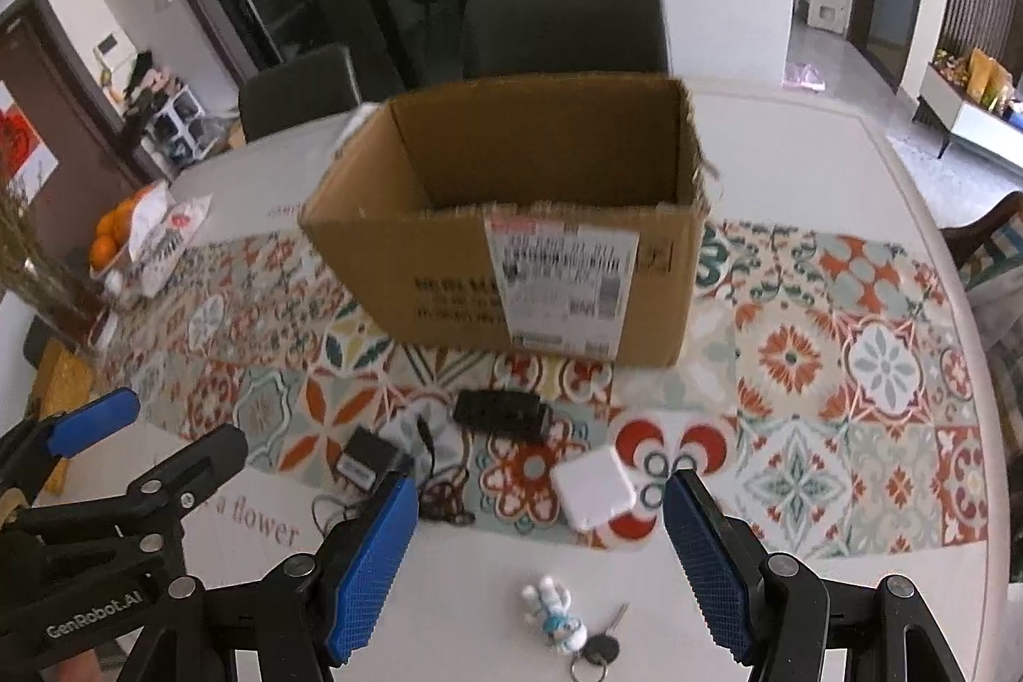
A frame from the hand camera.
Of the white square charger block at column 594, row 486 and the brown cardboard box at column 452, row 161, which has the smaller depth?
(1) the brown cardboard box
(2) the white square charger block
2
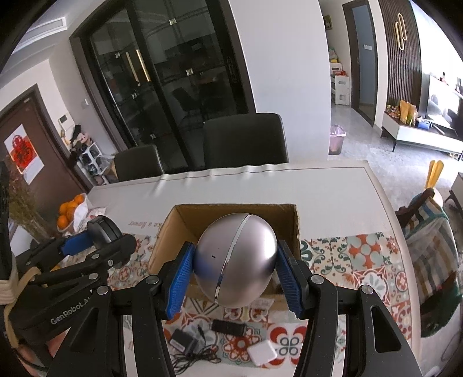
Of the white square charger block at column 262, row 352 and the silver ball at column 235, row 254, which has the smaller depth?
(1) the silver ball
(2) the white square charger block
1
